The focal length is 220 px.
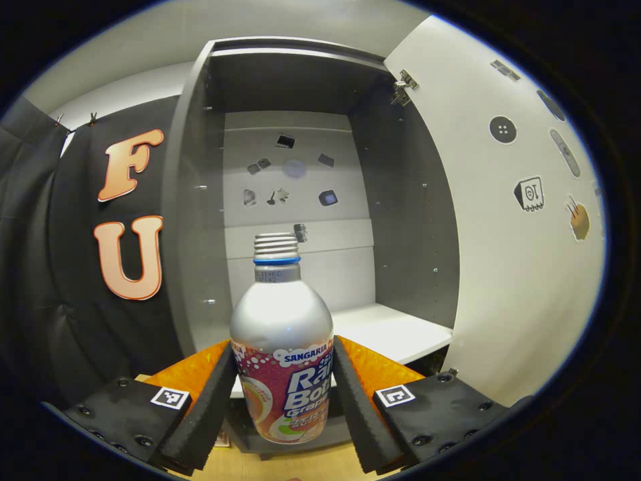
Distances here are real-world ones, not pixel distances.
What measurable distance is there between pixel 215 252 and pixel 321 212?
279 mm

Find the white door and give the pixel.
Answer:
(525,233)

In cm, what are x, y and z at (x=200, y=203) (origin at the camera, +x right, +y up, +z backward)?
(-15.3, 5.6, -24.7)

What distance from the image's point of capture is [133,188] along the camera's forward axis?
0.526 meters

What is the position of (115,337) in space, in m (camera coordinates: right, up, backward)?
(-0.749, -0.423, -0.450)

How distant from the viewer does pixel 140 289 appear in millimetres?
505

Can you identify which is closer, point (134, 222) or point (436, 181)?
point (436, 181)

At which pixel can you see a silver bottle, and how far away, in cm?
[283, 334], 9.5 cm

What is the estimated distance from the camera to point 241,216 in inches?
18.29

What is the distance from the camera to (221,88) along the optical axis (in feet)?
1.093

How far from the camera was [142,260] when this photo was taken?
518mm

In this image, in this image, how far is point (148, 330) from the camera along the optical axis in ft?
1.632

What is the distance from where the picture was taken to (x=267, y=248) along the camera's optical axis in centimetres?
11.3

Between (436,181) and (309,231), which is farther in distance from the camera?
(309,231)

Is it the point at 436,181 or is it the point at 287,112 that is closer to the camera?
the point at 436,181

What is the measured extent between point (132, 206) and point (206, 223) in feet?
1.754

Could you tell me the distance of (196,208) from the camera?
0.226 meters

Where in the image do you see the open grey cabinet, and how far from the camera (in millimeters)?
[397,200], 434 millimeters

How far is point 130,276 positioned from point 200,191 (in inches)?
22.17

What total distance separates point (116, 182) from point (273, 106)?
64.2 centimetres
